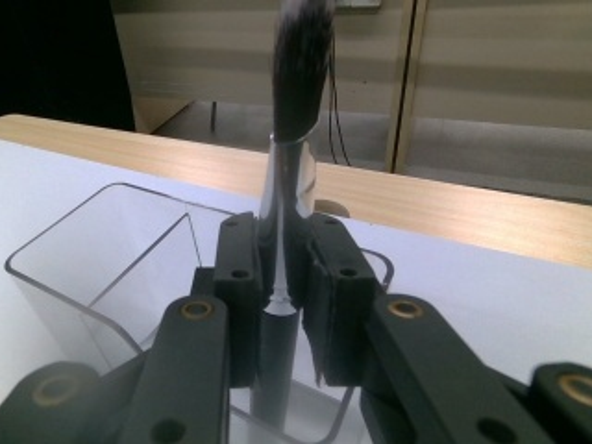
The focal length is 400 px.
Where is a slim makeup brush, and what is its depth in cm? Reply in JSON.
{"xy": [302, 41], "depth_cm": 7.0}
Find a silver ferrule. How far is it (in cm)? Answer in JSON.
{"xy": [289, 189], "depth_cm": 8.6}
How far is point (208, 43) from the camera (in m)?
1.46
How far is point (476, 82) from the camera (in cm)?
119.4
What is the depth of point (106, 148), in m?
0.49
